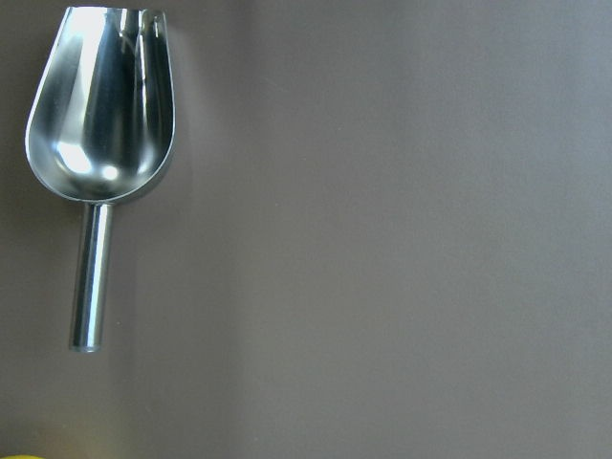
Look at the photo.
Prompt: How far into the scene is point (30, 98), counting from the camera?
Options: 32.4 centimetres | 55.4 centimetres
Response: 32.4 centimetres

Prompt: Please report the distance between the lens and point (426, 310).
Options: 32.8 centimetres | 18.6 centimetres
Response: 32.8 centimetres

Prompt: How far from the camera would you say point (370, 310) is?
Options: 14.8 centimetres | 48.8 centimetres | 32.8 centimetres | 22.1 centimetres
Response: 32.8 centimetres

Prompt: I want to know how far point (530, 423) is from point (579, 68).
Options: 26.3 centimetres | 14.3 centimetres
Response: 26.3 centimetres

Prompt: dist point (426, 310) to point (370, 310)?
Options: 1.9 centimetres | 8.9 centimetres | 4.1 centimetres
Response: 4.1 centimetres

